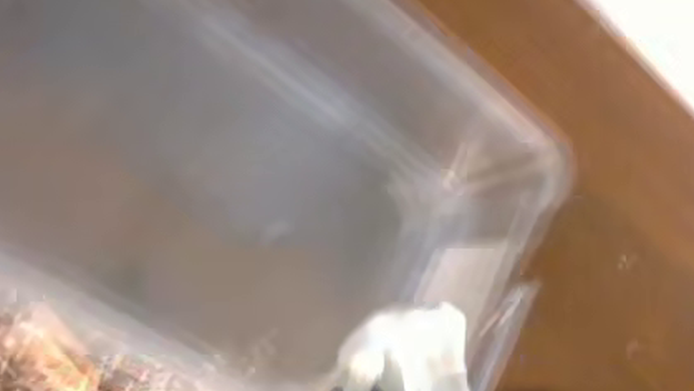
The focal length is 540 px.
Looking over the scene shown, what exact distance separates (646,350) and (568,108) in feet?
0.67

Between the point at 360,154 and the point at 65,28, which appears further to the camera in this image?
the point at 360,154

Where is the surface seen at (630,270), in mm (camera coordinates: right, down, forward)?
(231, 61, 426)

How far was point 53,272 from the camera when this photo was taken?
26.7 centimetres

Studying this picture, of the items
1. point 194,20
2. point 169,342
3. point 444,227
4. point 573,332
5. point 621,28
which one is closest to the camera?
point 169,342

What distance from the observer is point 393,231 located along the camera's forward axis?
1.118ft

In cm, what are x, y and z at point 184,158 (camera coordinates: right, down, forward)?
(-8.9, -2.0, 30.0)

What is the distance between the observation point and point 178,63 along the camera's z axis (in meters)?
0.31

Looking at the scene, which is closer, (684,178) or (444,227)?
(444,227)

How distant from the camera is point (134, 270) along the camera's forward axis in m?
0.28

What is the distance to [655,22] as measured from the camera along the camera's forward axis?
17.97 inches

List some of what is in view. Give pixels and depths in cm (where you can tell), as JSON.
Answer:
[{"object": "tub", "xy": [163, 212], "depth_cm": 29.1}, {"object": "tissue", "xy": [419, 386]}]

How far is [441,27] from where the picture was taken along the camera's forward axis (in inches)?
15.55

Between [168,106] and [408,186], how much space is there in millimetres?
153

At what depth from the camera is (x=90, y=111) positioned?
28.6 centimetres

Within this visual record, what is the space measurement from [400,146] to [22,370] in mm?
240

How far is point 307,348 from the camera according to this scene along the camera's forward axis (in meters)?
0.31

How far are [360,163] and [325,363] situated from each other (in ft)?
0.41
